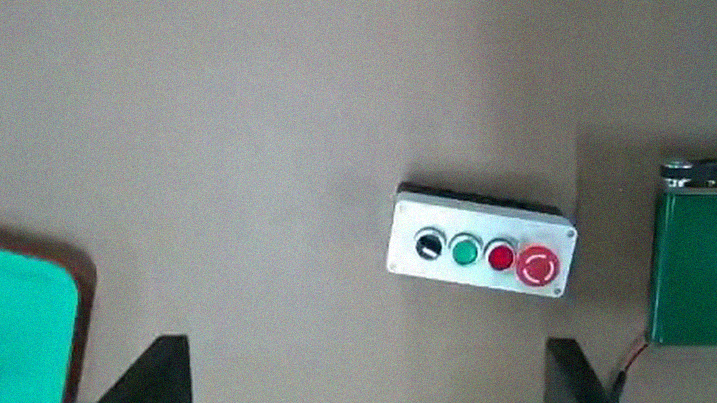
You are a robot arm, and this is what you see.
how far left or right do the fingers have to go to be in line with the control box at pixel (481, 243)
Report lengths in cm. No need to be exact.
right: 7 cm
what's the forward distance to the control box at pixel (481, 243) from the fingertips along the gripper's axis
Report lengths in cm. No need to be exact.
roughly 39 cm
